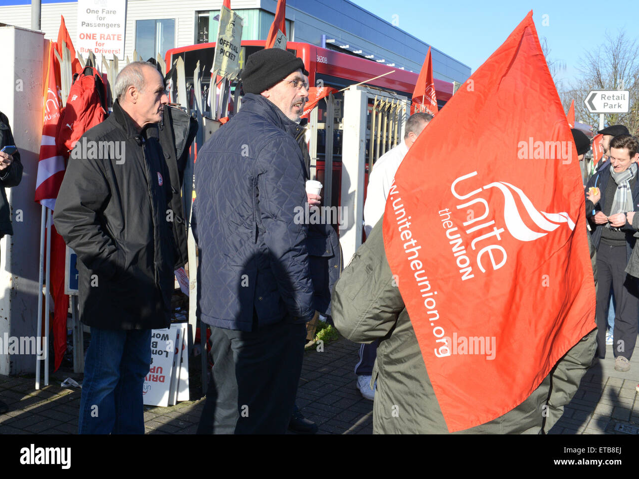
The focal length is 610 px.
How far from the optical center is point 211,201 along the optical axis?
2898 mm

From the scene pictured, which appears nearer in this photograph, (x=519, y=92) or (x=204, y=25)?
(x=519, y=92)

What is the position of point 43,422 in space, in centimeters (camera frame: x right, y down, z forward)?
(-188, 124, 413)

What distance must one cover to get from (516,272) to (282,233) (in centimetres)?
117

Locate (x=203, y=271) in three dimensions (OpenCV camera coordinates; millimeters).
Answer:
(-569, 156, 2974)

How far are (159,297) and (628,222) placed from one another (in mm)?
4244

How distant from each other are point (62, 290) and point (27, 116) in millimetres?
1468

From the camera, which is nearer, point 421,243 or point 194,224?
point 421,243

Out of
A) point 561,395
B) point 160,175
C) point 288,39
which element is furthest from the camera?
point 288,39

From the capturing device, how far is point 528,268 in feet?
5.87

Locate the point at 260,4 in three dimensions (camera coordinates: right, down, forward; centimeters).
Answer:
(-210, -844, 2180)

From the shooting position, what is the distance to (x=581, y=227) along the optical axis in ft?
6.35

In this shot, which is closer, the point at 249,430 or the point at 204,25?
the point at 249,430

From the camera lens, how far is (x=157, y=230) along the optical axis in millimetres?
3291

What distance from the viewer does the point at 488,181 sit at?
179 cm

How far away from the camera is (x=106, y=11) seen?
667 centimetres

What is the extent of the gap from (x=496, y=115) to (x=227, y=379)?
1875 millimetres

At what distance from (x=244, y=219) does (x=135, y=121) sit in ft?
3.40

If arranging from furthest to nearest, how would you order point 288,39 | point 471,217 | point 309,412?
point 288,39, point 309,412, point 471,217

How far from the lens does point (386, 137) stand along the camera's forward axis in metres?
7.60

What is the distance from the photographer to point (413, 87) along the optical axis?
43.0 feet

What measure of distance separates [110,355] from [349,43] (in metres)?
26.9

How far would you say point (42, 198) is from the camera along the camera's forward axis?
4844mm
